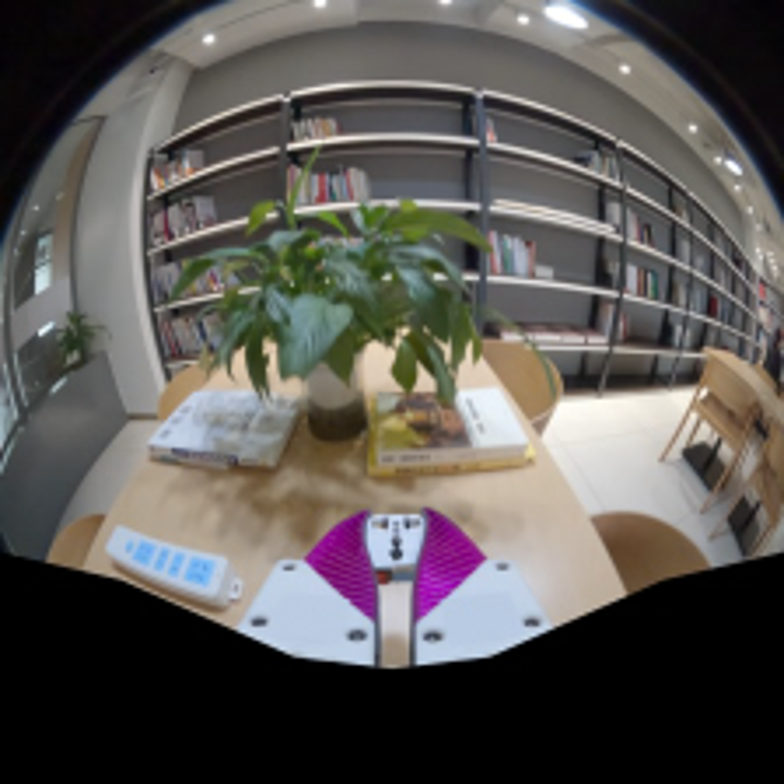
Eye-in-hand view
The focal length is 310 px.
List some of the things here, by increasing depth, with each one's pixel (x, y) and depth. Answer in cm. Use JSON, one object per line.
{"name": "yellow book", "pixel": [407, 435], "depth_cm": 41.3}
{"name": "white book", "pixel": [215, 428], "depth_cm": 44.1}
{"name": "glass vase", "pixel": [337, 411], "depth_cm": 44.7}
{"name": "wooden chair", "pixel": [187, 383], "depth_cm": 74.4}
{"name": "wooden chair", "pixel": [533, 383], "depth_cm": 78.6}

